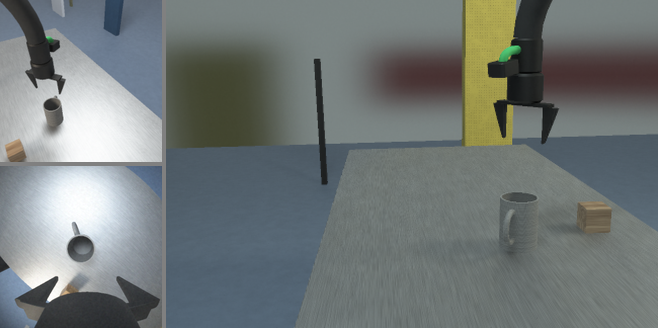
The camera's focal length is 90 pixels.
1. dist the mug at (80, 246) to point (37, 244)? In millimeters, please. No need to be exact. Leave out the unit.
152
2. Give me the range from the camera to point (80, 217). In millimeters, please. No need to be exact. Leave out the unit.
285
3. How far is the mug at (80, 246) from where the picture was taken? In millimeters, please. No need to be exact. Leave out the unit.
293
